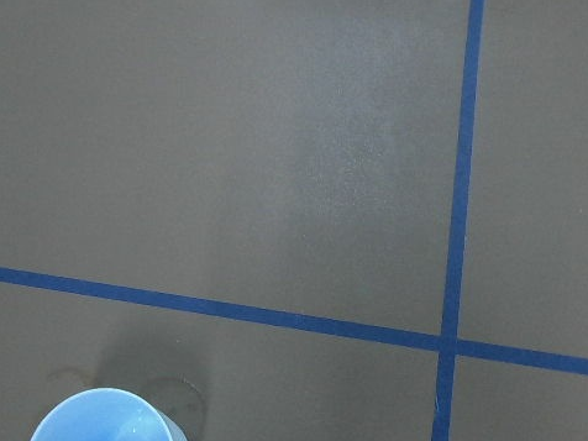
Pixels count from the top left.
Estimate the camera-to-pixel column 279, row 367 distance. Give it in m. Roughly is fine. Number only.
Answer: 0.35
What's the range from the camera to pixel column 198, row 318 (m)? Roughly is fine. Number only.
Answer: 0.36
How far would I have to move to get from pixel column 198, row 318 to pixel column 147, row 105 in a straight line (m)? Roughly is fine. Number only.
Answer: 0.16
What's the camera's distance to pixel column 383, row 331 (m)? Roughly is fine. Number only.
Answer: 0.35
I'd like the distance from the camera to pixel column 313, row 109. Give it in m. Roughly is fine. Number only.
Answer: 0.40
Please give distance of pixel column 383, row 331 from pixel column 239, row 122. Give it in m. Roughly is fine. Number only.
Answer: 0.17
